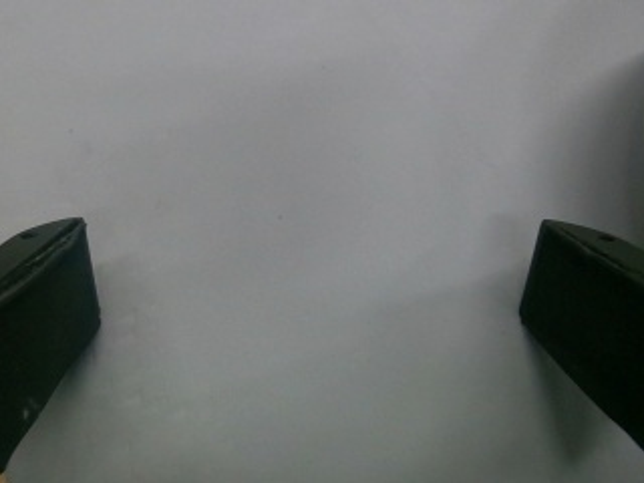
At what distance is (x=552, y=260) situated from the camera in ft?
0.30

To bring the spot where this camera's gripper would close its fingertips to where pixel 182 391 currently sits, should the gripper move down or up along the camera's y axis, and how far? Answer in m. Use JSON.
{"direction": "down", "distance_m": 0.032}

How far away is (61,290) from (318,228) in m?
0.07

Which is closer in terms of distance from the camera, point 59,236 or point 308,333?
point 59,236

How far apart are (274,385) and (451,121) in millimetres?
98

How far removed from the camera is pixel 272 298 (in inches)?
4.79

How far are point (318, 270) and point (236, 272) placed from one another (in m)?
0.02

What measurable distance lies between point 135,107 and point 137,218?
0.125ft

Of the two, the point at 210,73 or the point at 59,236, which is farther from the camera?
the point at 210,73

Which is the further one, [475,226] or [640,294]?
[475,226]

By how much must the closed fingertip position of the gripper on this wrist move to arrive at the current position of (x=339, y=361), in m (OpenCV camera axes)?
(0.005, 0.025, 0.005)

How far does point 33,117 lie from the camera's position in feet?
0.43

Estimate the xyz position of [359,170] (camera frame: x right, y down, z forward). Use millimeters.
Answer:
(11, -22, 136)

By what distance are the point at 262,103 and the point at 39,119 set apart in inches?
2.81

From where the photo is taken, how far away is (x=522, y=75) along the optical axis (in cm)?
15.3

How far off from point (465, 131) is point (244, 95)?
7.2 centimetres

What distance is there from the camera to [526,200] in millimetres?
139

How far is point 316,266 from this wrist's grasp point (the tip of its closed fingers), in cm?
1.2

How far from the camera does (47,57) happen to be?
13.8cm

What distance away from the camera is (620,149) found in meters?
0.15

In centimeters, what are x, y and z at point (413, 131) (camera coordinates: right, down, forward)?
(2.9, -3.5, 14.2)

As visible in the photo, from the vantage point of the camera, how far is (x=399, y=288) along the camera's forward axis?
0.13 meters

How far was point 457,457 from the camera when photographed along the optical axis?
0.376ft

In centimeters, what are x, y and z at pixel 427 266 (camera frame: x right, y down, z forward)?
(3.0, 0.7, 12.9)

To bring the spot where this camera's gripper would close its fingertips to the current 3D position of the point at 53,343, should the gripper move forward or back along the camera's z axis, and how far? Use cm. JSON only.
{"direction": "back", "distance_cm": 3.8}
